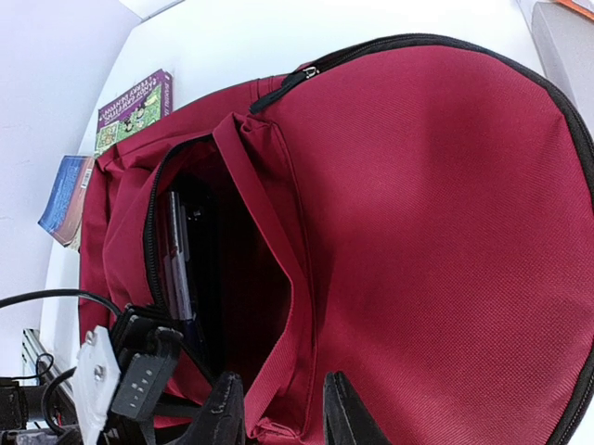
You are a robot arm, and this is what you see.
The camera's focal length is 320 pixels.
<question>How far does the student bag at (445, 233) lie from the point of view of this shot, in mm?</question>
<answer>144 millimetres</answer>
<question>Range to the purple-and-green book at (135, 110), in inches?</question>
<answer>15.0 inches</answer>
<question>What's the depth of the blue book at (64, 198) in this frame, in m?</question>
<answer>0.452 metres</answer>
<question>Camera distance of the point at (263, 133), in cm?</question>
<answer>21.0 centimetres</answer>
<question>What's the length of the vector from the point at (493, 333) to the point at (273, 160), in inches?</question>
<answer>6.6 inches</answer>
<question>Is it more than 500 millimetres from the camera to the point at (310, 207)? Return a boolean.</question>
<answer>False</answer>
